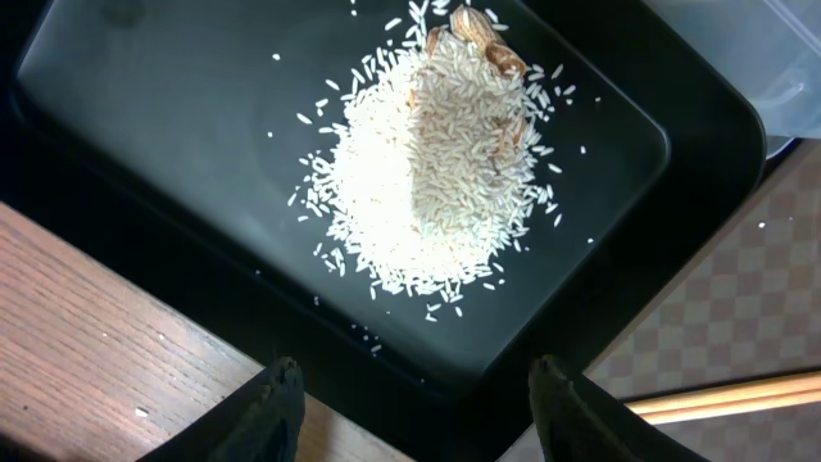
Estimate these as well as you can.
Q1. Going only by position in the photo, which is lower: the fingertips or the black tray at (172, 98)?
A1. the fingertips

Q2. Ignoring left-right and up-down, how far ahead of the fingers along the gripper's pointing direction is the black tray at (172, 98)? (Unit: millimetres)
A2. approx. 114 millimetres

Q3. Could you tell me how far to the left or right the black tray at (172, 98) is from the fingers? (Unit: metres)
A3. left: 0.103 metres

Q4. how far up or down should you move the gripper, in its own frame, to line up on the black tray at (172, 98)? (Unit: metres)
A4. up: 0.045 metres

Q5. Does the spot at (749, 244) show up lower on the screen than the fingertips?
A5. no

